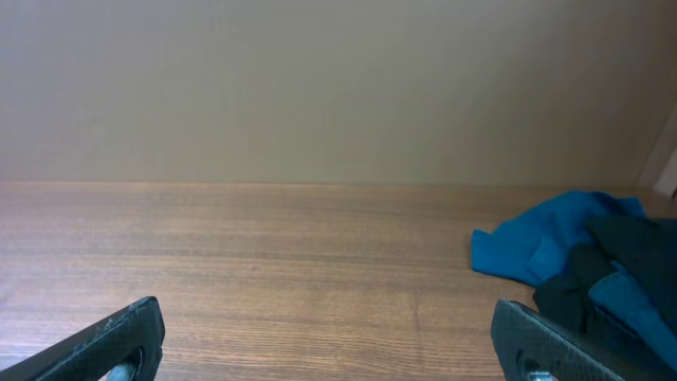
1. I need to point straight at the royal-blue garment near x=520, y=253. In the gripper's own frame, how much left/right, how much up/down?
8.9 in to the right, 6.9 in down
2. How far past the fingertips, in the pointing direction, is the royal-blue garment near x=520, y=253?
11.0 in
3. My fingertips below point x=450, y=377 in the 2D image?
no
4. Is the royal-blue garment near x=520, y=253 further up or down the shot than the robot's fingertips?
up
